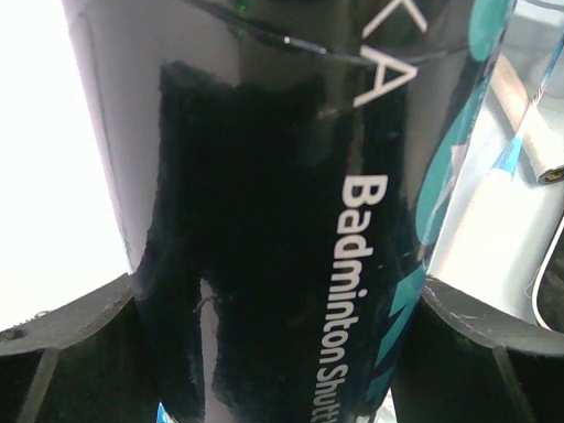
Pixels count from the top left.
Q1. In this picture, how far from the camera is point <252, 308>?
A. 16.6 cm
B. 11.1 cm
C. 7.5 cm
A1. C. 7.5 cm

Q2. From point <252, 308>, how far is point <125, 104>?
A. 1.8 cm
B. 3.9 cm
A2. B. 3.9 cm

Q3. Depth reading at point <312, 325>?
A. 7.8 cm
B. 3.6 cm
C. 0.7 cm
D. 1.6 cm
A3. A. 7.8 cm

Q4. What depth does the camera see point <125, 104> at?
A. 22.8 cm
B. 11.7 cm
C. 44.5 cm
D. 6.0 cm
A4. D. 6.0 cm

Q5. I want the one farther from the camera, point <47, 296> or point <129, 179>.
A. point <129, 179>
B. point <47, 296>
A5. B. point <47, 296>

Q6. Could you estimate how far point <412, 410> is from the camera?
A. 10.4 cm
B. 5.1 cm
A6. A. 10.4 cm

Q7. Depth of point <228, 407> from the viewer?
A. 14.3 cm
B. 9.3 cm
A7. B. 9.3 cm

